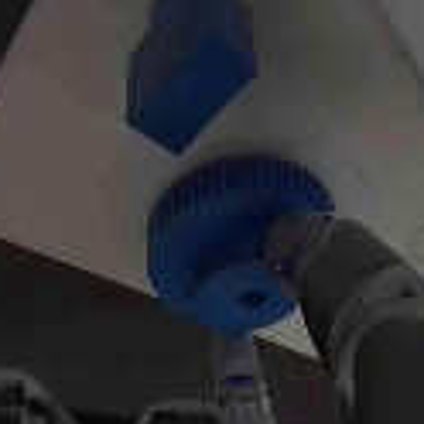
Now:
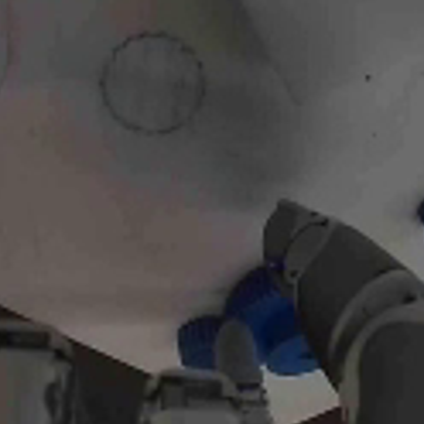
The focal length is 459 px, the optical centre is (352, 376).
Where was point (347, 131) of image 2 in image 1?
out of view
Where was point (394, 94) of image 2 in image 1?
out of view
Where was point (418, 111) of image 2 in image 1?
out of view
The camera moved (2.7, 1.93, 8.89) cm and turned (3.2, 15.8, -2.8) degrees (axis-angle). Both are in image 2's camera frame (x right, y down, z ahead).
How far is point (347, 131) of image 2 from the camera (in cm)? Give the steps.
In image 1: out of view, so can't triangulate
Depth ≈ 11.8 cm
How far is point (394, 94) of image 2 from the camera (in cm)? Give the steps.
In image 1: out of view, so can't triangulate
Depth ≈ 11.1 cm
